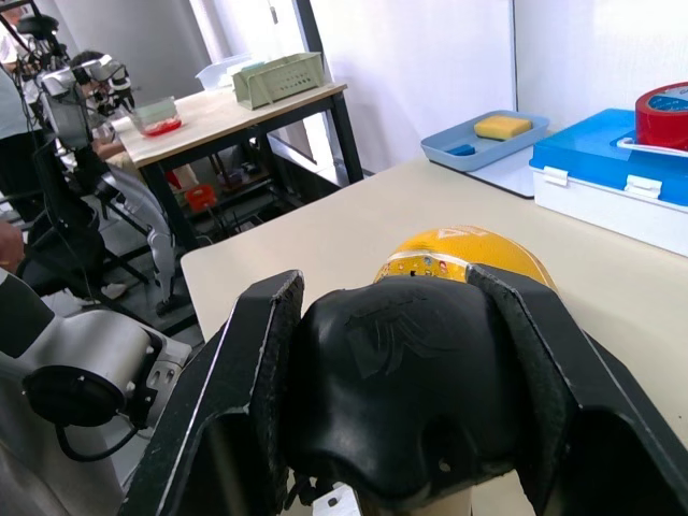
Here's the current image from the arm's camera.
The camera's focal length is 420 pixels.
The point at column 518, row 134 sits 33 inches from the camera.
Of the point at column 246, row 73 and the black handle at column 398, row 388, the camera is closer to the black handle at column 398, row 388.
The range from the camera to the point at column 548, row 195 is 24 inches.
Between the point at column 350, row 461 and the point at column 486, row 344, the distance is 1 inch.
